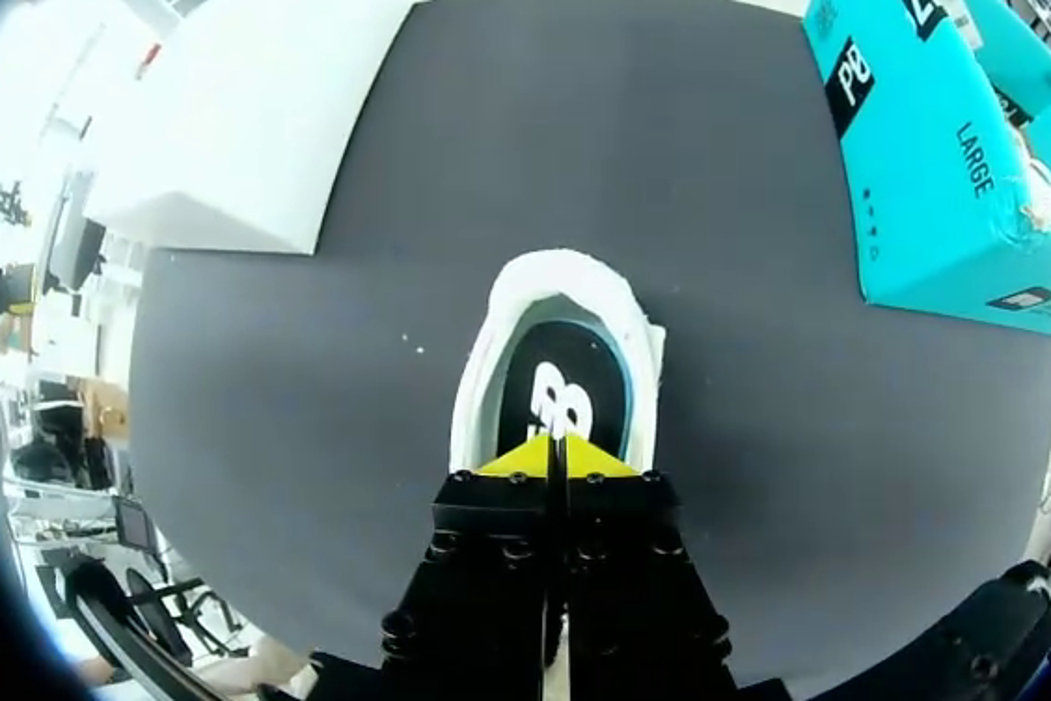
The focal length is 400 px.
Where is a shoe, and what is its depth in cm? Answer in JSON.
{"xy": [567, 349], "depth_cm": 14.5}
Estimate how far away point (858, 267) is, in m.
0.21
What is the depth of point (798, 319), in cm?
21.5
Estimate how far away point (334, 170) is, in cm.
28.0
